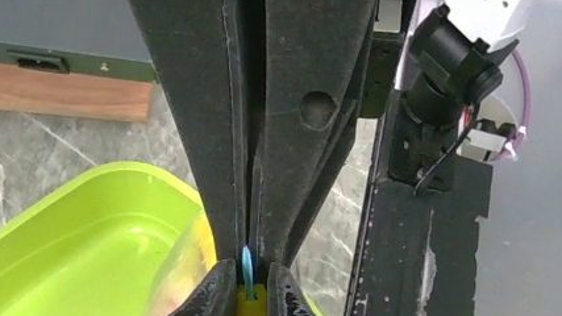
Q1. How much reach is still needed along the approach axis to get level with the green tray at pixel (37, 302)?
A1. Approx. 6.7 inches.

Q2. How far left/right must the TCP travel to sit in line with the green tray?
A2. Roughly 8.2 inches left for the green tray.

